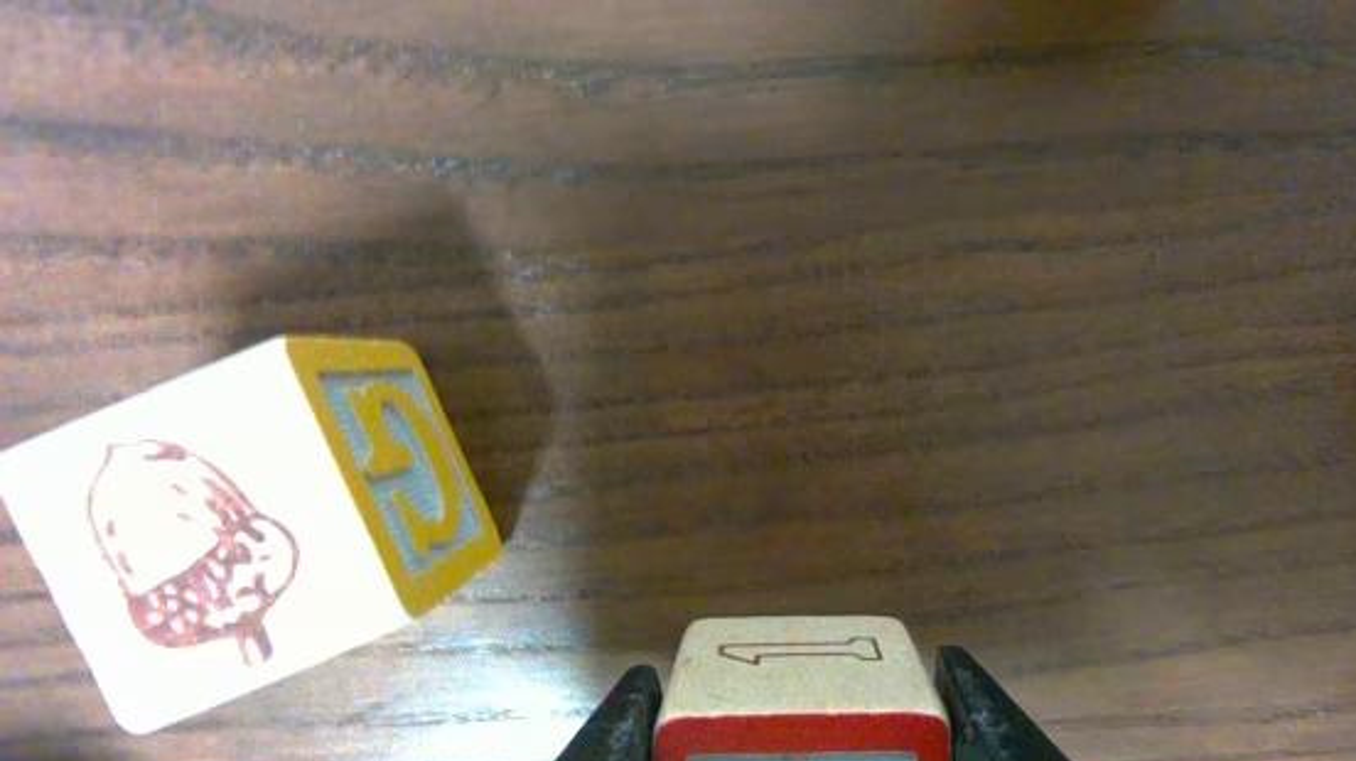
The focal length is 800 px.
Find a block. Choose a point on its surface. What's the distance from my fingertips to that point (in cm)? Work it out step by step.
Where the fingertips would meet: at (776, 731), depth ≈ 9.5 cm
Block: at (254, 519), depth ≈ 7.4 cm
Forward = object depth - fingertip depth = 7.4 - 9.5 = -2.1 cm
Right of the fingertips ≈ -4.9 cm
Down from the fingertips ≈ -2.7 cm
Straight-line distance = sqrt(forward^2 + right^2 + down^2) = sqrt((-2.1)^2 + (-4.9)^2 + (-2.7)^2) = 6.0 cm
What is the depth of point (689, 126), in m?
0.102
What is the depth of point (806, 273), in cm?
10.4
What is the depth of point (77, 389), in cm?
10.2
